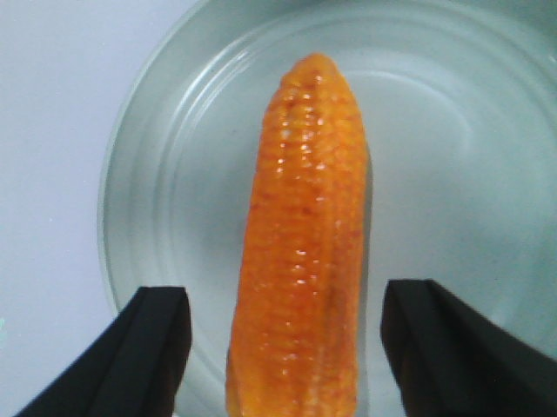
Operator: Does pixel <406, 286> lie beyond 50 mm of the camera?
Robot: Yes.
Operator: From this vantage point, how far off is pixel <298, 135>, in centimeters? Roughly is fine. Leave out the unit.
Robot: 14
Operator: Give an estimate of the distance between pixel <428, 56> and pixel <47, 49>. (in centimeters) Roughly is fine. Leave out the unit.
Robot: 19
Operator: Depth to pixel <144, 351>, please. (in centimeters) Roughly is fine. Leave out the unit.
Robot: 9
